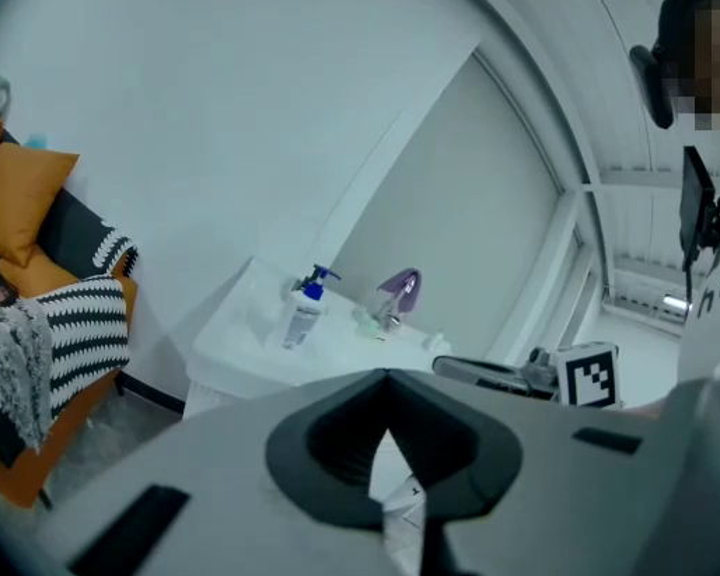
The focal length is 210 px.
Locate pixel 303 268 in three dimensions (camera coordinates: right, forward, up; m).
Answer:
(-0.173, 0.640, 0.058)

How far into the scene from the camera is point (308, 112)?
0.495m

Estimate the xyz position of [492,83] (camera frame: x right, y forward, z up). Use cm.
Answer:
(62.5, 63.2, 100.1)

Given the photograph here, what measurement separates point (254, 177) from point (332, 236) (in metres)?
0.285

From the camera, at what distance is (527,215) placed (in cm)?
94.0

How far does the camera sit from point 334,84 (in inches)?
18.84

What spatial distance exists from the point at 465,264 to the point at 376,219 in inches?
19.06

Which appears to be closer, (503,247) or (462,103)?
(462,103)

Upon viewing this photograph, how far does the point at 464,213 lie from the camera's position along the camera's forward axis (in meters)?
0.795

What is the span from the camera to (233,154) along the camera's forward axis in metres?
0.488

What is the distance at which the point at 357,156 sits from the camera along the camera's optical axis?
0.577m

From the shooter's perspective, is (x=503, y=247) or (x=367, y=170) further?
(x=503, y=247)

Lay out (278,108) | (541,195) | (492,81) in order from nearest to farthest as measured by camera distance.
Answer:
(278,108), (492,81), (541,195)

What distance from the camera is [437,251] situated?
0.807 meters

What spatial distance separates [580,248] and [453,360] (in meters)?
1.830

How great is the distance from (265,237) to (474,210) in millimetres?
829

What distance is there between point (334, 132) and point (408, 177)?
0.971 feet

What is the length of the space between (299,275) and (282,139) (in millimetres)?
402

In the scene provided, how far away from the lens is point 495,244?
909 mm

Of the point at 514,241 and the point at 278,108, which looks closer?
the point at 278,108

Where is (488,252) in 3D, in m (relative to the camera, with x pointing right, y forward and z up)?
(0.623, 0.908, 0.164)

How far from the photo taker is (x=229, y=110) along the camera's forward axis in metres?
0.427

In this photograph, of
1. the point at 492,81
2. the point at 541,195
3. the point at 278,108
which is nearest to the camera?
the point at 278,108
